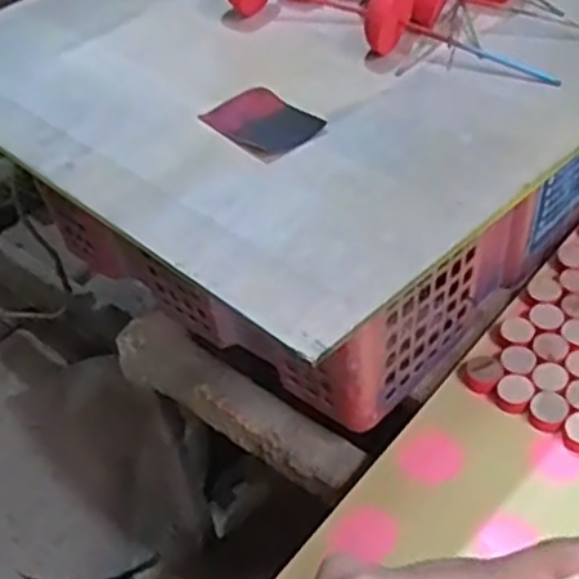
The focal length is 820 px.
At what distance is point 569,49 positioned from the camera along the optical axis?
1.472 ft

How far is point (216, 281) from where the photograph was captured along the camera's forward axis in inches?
13.45

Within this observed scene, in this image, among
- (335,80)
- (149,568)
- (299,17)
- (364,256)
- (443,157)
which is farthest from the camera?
(149,568)

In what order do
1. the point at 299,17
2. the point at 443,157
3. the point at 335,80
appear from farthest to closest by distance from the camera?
the point at 299,17
the point at 335,80
the point at 443,157

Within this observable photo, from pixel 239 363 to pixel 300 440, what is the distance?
0.08m

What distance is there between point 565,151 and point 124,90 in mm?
247

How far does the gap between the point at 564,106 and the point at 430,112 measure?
65 millimetres

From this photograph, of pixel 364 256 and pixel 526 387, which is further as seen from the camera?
pixel 526 387

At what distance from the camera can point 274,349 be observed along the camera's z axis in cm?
51.0

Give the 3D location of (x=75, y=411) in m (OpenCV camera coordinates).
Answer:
(-0.296, 0.169, 1.136)

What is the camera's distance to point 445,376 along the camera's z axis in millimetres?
516

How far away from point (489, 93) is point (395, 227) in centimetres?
11.6

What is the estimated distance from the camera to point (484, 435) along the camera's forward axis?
47.7 cm

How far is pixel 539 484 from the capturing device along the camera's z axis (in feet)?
1.48

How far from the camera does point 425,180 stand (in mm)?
374

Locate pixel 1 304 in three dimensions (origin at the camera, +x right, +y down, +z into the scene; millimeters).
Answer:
(-484, 25, 1395)

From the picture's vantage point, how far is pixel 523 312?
0.53 meters

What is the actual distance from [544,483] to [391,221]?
0.20 metres

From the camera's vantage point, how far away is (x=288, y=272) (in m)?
0.34

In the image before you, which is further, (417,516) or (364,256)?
(417,516)

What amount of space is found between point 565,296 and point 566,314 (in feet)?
0.06

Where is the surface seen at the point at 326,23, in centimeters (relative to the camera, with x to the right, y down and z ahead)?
(2.3, -16.3, 51.1)

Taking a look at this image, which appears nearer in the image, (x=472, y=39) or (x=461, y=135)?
(x=461, y=135)
